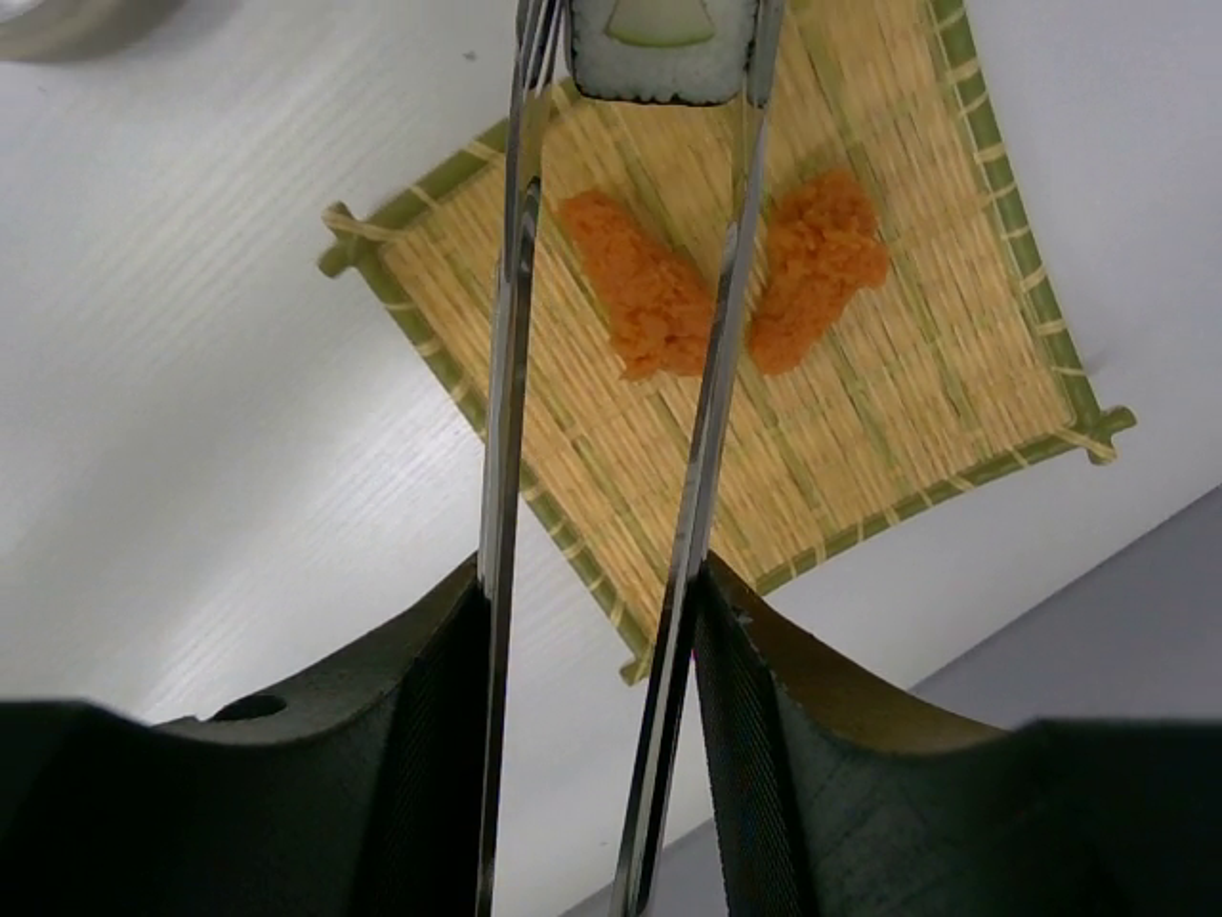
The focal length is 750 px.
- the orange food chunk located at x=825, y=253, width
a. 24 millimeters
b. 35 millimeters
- b.
